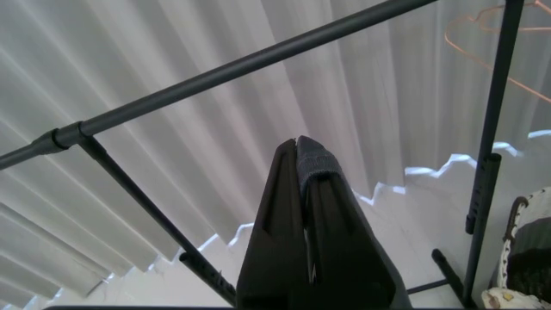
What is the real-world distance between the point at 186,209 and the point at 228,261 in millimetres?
369

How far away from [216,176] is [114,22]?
29.00 inches

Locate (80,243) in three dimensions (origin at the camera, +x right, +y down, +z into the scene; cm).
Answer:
(-103.6, 45.8, 147.4)

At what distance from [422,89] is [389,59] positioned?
0.738 ft

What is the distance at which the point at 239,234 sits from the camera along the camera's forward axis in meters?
1.62

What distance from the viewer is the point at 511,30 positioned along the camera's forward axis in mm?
418

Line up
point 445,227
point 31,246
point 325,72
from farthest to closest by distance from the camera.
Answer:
point 31,246
point 445,227
point 325,72

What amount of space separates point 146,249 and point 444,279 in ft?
4.92

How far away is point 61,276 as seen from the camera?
158.4 centimetres

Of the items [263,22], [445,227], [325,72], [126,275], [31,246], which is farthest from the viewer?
[126,275]

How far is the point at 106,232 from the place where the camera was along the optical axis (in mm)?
1454

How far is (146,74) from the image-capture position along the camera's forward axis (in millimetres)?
987

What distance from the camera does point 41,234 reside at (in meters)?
1.41

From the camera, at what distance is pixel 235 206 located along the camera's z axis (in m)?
1.50

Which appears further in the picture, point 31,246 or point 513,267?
point 31,246

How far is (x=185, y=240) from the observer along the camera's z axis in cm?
66.7

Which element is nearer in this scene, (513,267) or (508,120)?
(513,267)

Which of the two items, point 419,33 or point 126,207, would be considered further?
point 126,207

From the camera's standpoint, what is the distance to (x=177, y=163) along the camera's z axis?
1.25 metres

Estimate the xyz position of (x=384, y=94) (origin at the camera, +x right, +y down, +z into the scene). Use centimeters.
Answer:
(45.3, -26.0, 115.1)

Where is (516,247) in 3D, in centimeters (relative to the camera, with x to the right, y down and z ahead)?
(78.8, 29.4, 90.6)

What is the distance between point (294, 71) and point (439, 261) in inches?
38.12

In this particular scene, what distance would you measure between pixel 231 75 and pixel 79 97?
0.93 meters
